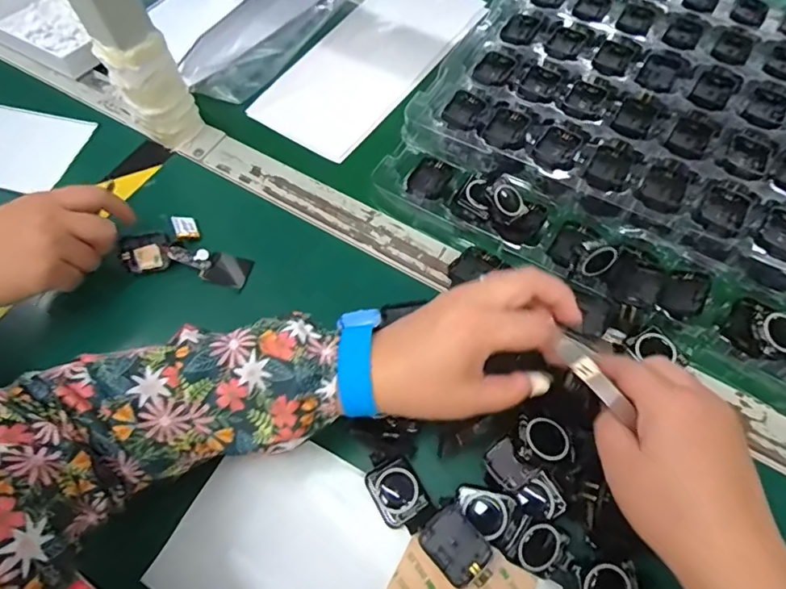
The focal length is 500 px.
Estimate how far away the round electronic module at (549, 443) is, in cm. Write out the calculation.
Endpoints: (518, 451), (574, 451)
Physical span ≈ 3.5 cm
Apparent span = 574 − 518 = 56 px
Distance = focal length × physical span ÷ apparent span = 500 × 3.5 ÷ 56 = 31.2 cm
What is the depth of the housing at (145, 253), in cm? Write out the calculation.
Endpoints: (118, 243), (172, 242)
Physical span ≈ 4.6 cm
Apparent span = √((172 − 118)² + (243 − 242)²) = 54 px
Distance = focal length × physical span ÷ apparent span = 500 × 4.6 ÷ 54 = 42.6 cm
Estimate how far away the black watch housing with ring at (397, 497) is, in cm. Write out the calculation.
Endpoints: (378, 466), (407, 525)
Physical span ≈ 4.4 cm
Apparent span = √((407 − 378)² + (525 − 466)²) = 66 px
Distance = focal length × physical span ÷ apparent span = 500 × 4.4 ÷ 66 = 33.3 cm
